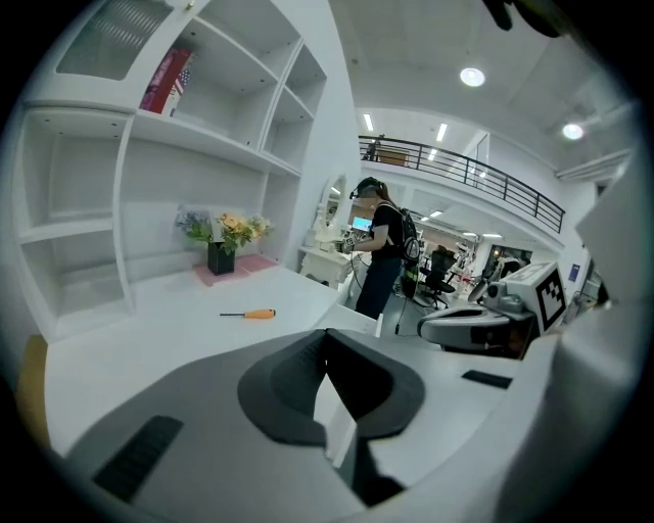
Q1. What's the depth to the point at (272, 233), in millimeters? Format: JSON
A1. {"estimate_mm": 877}

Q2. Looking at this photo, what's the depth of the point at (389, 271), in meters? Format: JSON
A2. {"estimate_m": 1.253}

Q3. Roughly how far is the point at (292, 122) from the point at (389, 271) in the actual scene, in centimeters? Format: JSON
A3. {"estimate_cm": 127.1}

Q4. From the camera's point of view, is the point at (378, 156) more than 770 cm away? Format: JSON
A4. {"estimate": false}

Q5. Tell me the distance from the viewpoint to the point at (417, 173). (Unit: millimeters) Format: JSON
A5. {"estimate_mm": 3422}

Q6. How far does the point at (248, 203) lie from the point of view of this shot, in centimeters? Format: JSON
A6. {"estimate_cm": 79.1}

